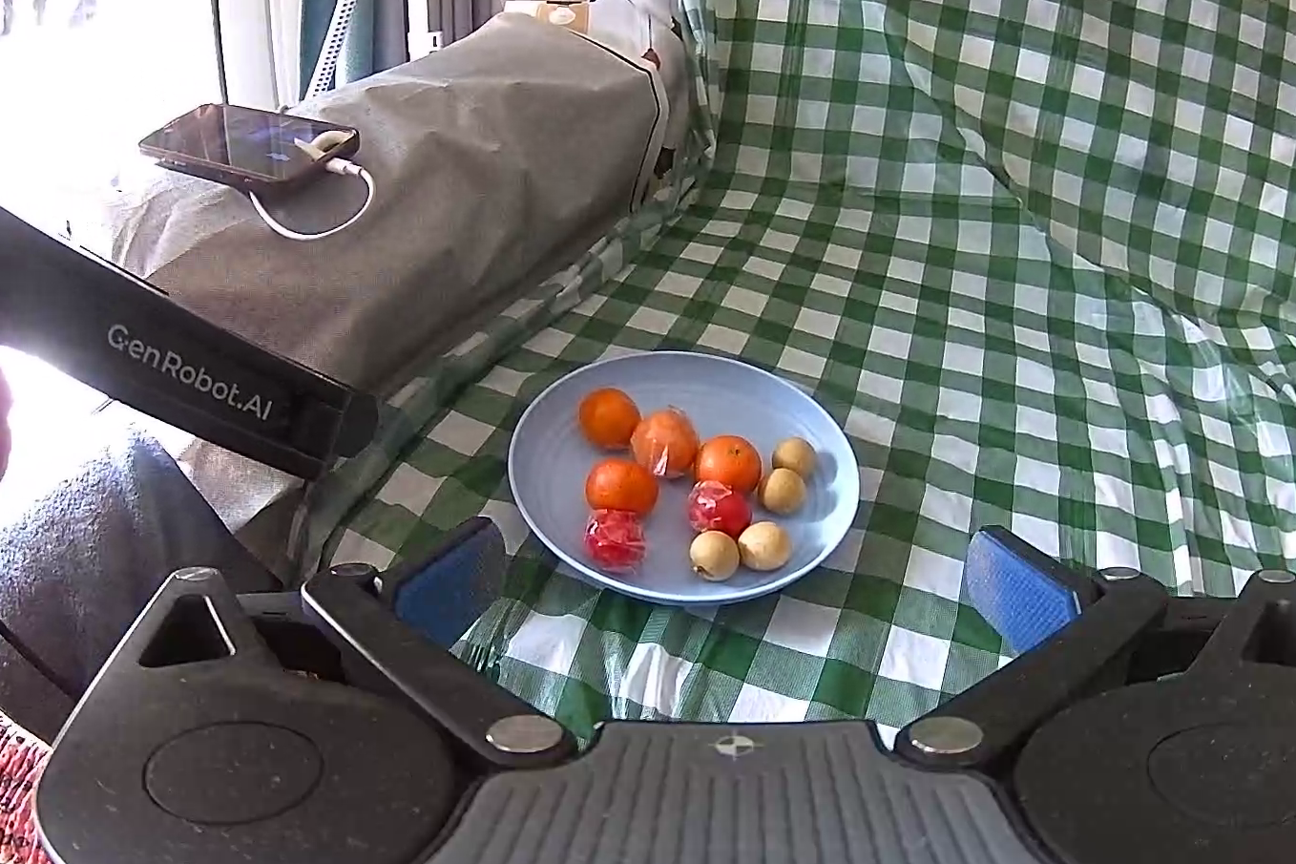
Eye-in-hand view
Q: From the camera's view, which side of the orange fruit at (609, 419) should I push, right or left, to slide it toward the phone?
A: Right
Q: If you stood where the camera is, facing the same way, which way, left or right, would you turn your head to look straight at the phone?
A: Left
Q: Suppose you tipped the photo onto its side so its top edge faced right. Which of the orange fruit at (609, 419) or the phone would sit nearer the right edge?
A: The phone
